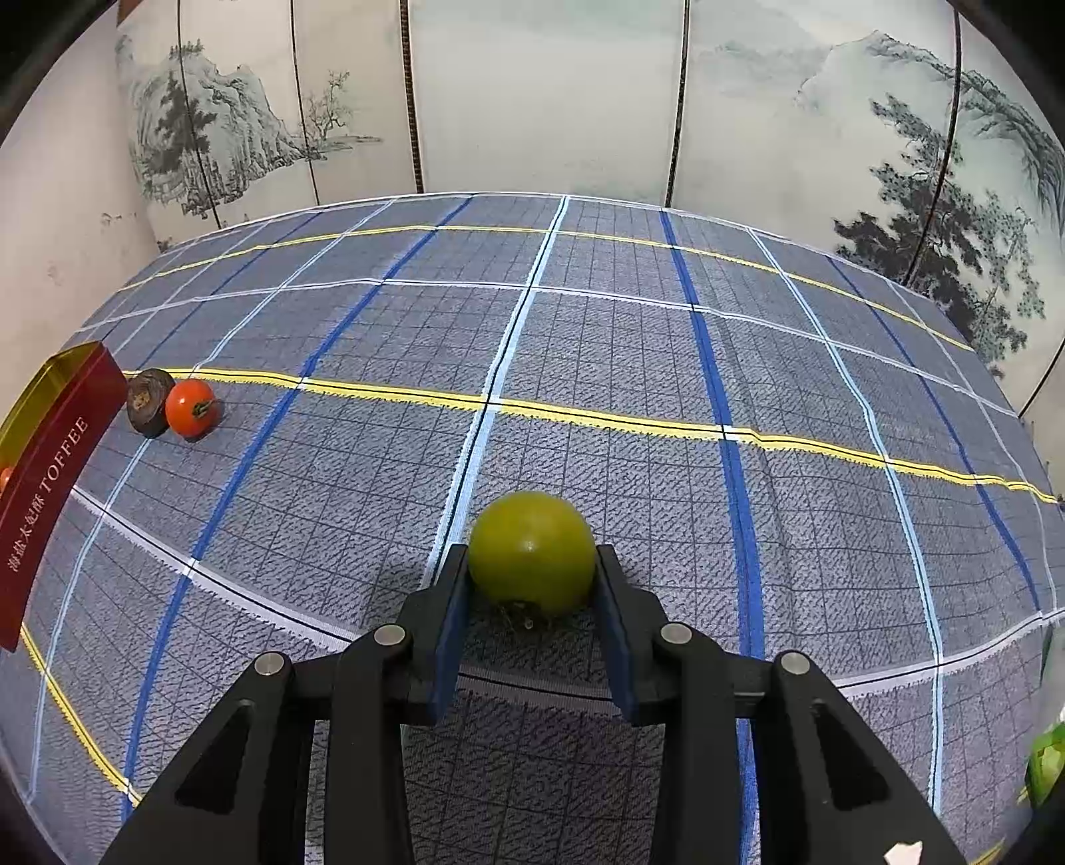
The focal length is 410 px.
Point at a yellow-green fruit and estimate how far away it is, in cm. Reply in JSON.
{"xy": [530, 541], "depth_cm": 9.9}
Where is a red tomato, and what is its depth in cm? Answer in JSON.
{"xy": [190, 404], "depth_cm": 15.3}
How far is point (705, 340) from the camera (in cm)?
20.8
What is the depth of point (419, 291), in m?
0.243
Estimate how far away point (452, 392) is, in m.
0.180
